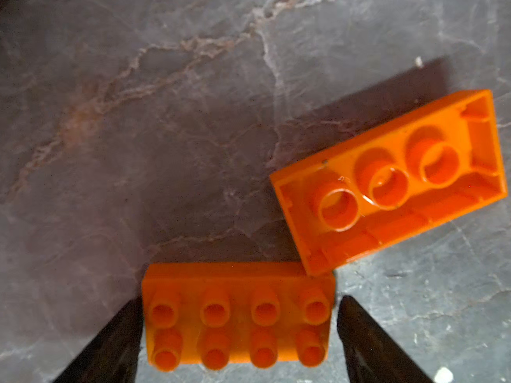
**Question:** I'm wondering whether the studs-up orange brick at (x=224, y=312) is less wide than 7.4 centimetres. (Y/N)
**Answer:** Y.

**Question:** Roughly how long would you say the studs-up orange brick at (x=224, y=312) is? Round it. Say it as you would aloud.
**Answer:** Six centimetres.

